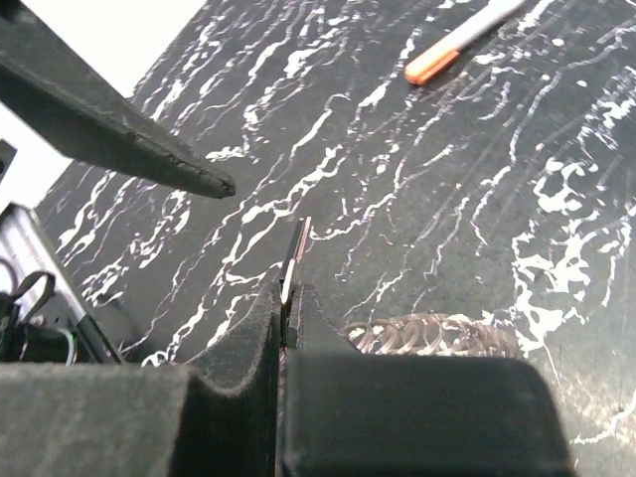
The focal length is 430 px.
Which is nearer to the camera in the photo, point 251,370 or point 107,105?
point 251,370

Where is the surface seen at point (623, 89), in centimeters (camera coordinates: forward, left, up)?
(30.8, -21.8, 10.6)

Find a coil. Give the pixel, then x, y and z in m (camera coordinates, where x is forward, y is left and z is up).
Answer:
(432, 335), at (0.293, -0.078, -0.066)

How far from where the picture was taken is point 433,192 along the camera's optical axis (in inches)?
13.35

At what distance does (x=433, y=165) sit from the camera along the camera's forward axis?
349mm

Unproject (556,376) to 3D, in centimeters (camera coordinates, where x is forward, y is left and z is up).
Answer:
(25.2, -14.0, -8.1)

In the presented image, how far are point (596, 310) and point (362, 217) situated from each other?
175 mm

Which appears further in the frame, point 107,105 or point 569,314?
point 569,314

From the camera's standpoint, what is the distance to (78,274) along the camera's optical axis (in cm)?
49.5

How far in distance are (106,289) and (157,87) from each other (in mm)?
295

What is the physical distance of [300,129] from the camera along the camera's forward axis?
43.4 centimetres

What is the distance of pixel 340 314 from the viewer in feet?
1.08

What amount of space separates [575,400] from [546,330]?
0.138 ft

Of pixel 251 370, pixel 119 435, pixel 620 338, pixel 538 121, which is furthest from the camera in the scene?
pixel 538 121

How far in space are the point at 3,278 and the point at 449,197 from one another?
1.821 feet

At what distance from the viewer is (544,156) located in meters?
0.31

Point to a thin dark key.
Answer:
(295, 253)

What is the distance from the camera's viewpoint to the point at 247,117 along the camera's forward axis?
47.8 cm

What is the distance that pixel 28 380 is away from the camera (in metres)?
0.03
